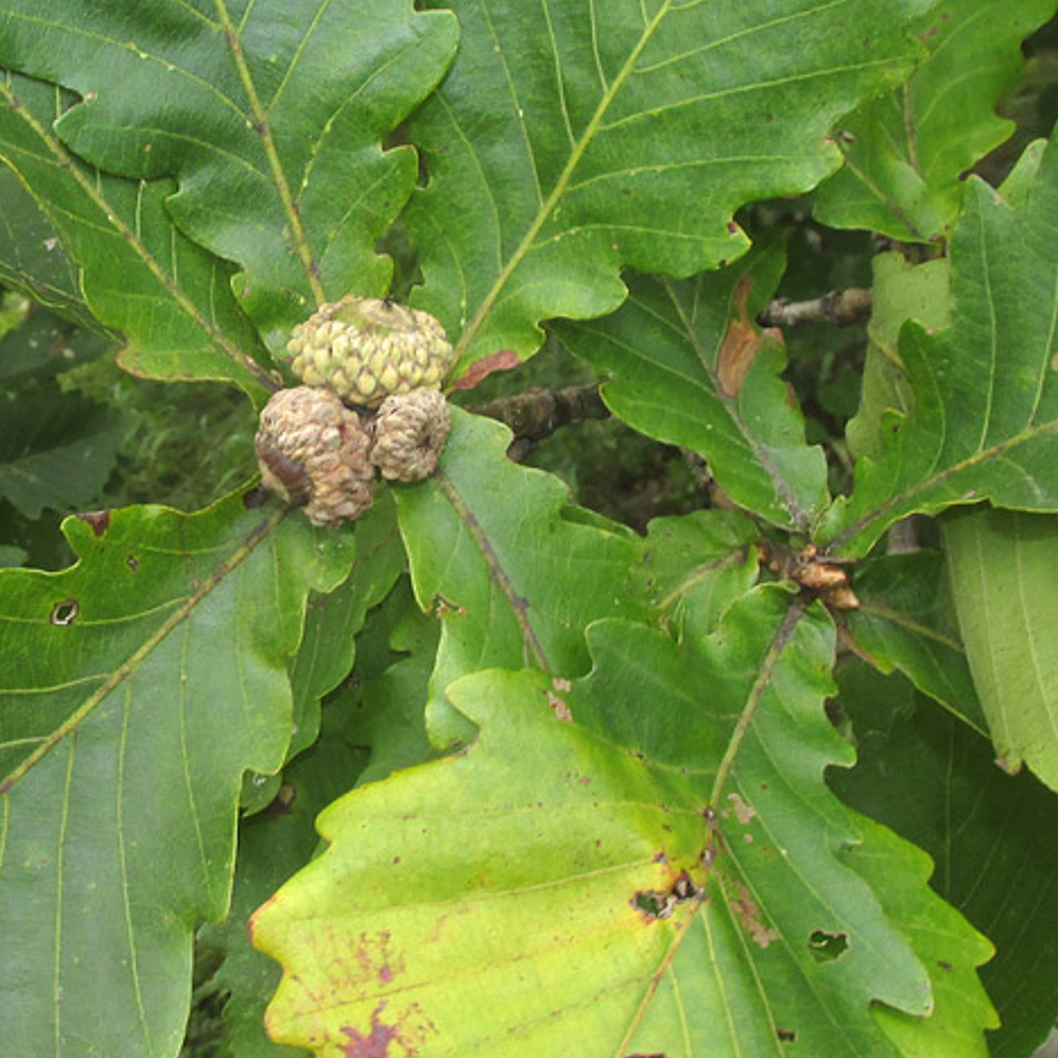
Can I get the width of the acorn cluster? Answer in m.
roughly 0.023 m
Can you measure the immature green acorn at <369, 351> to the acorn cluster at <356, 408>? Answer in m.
roughly 0.008 m
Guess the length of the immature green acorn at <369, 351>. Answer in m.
roughly 0.021 m
